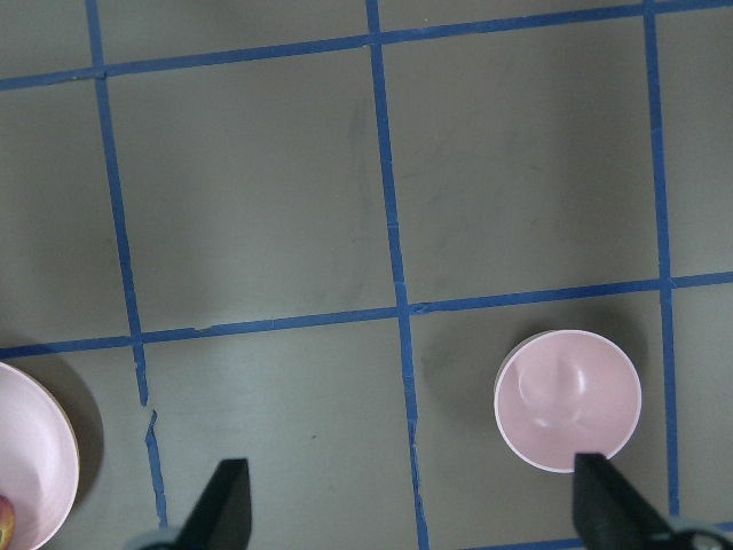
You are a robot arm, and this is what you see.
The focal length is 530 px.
How far must I translate sideways so my jaws align with the small deep pink bowl seen at (567, 400)?
A. left: 0.164 meters
B. right: 0.164 meters
B

Along the approach direction, how far is the small deep pink bowl seen at (567, 400) past the fingertips?
A. 0.192 meters
B. 0.311 meters
C. 0.119 meters
D. 0.504 meters
B

